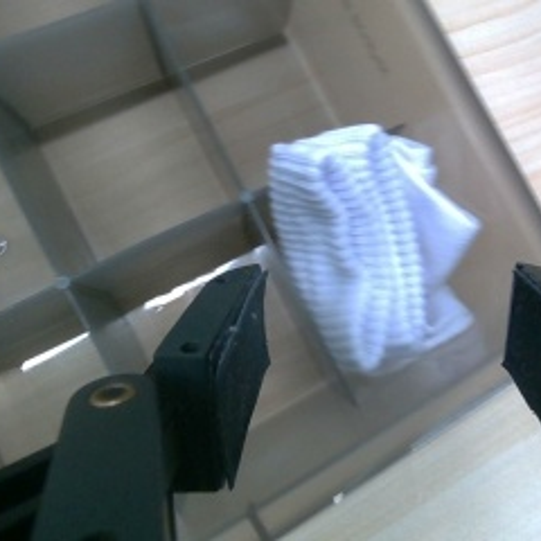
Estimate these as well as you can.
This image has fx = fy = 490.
> How wide must the gripper open to fit around the white cloth?
5.2 centimeters
> depth from camera for the white cloth
13.9 centimeters
